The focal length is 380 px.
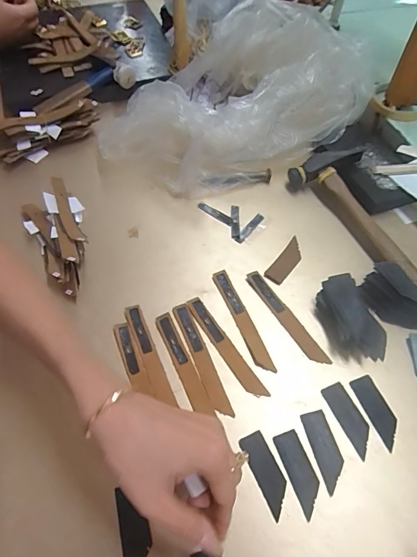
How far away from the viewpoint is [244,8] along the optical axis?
55.8cm

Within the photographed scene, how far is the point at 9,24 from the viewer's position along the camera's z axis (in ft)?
1.955

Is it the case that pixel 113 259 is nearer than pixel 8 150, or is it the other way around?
pixel 113 259

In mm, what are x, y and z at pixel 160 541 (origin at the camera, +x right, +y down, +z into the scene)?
(-37, 202, 284)

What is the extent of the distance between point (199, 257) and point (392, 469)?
0.284 meters

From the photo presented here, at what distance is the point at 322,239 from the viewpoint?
0.470m

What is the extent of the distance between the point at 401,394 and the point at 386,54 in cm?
60.3

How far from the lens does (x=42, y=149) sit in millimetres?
541

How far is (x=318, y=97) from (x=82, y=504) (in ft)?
1.792

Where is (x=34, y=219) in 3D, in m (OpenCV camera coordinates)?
(-0.211, -0.071, 0.460)

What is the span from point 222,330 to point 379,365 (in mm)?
158

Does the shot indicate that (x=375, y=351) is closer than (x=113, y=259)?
Yes

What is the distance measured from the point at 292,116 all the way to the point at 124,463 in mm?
455

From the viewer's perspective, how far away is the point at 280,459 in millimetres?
321

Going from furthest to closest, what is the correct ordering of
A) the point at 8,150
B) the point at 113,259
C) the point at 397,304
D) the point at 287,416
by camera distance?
the point at 8,150, the point at 113,259, the point at 397,304, the point at 287,416

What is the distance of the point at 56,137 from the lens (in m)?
0.548

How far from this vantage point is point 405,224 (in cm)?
48.5

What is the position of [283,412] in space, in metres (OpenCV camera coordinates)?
(0.069, 0.124, 0.345)

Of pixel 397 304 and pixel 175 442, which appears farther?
pixel 397 304

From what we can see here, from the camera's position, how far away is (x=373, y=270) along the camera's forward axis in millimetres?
418

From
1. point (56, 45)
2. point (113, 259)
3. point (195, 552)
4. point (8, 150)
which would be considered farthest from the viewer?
point (56, 45)

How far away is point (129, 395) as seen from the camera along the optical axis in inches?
10.84
